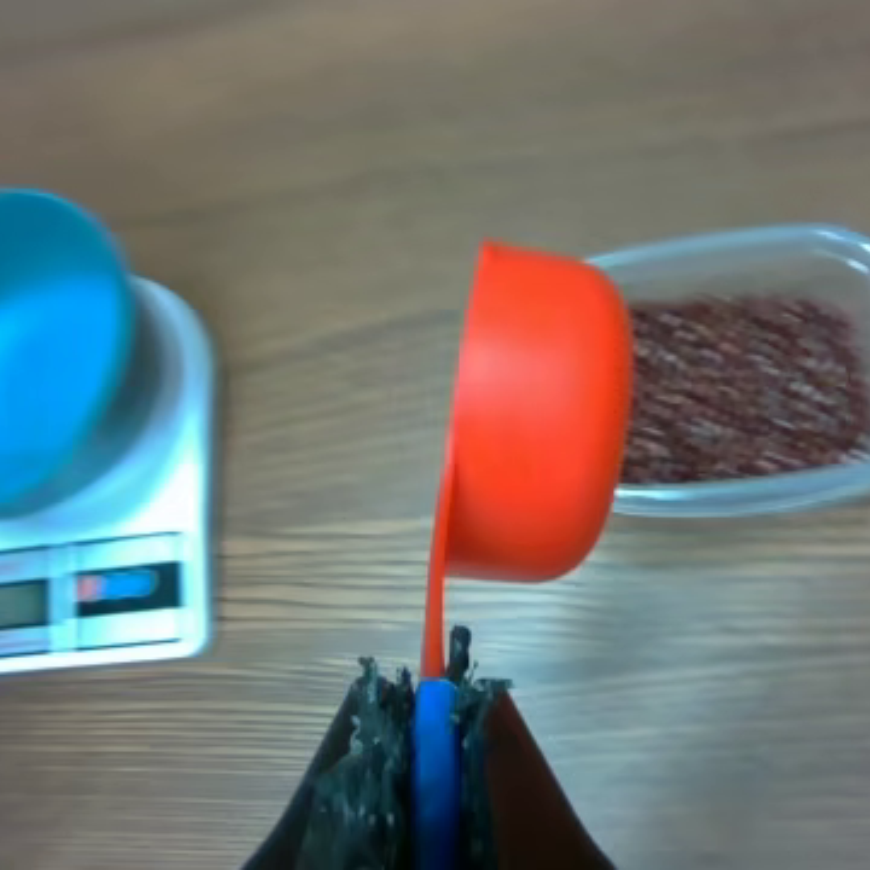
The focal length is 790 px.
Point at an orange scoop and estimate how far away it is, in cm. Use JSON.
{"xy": [542, 383], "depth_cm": 11.9}
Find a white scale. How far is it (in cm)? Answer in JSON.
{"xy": [68, 583], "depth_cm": 40.6}
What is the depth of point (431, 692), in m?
0.086
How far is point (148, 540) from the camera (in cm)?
40.3
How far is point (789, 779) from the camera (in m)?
0.336
